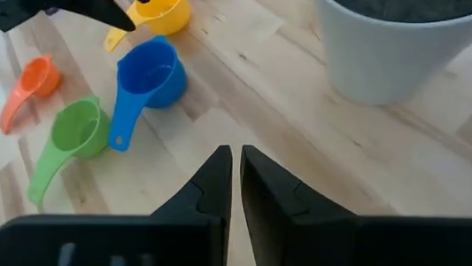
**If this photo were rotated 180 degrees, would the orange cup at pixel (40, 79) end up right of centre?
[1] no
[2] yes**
2

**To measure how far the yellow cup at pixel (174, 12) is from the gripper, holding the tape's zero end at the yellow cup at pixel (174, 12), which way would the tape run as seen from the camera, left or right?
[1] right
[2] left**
1

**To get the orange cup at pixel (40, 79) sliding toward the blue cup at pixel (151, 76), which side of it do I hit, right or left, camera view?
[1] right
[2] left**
2

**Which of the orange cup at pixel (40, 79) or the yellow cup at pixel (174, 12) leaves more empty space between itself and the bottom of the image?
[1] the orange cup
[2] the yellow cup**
2

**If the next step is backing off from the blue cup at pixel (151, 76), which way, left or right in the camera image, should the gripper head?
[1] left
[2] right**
2

